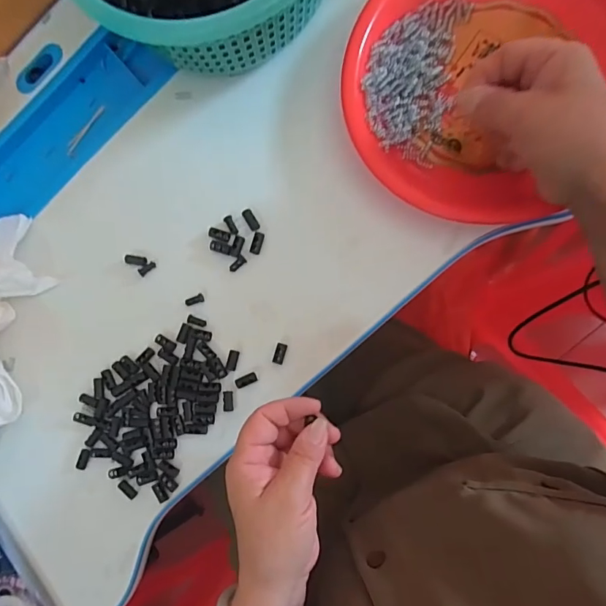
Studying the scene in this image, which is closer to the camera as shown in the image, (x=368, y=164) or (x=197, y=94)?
(x=368, y=164)

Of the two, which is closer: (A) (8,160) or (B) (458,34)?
(B) (458,34)

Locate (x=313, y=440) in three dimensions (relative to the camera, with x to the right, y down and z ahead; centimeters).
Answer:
(0.7, 9.4, 28.9)

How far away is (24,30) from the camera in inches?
19.54

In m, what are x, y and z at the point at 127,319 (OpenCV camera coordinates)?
(-0.162, 0.018, 0.408)

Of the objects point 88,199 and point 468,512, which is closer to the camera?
point 468,512

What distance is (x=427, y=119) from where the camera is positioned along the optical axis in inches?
15.87

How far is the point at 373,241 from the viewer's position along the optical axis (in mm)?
388

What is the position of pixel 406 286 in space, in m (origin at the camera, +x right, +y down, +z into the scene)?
(0.084, -0.009, 0.384)

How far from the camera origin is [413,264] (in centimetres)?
38.4

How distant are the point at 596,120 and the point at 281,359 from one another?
10.24 inches

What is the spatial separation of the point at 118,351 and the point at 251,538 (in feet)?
0.730

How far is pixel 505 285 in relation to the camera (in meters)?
0.922

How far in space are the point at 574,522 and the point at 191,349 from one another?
30.4 cm

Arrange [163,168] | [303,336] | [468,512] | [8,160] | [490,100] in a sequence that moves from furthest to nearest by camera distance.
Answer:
1. [8,160]
2. [163,168]
3. [303,336]
4. [490,100]
5. [468,512]

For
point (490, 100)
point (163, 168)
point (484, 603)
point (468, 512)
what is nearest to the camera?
point (484, 603)

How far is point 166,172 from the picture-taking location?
0.430 m

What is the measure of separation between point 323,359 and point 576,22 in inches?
12.94

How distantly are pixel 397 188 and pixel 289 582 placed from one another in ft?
1.009

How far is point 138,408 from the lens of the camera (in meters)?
0.387

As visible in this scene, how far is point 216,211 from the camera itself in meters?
0.414

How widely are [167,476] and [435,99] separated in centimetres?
39.0

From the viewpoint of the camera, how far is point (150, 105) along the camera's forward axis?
0.453m
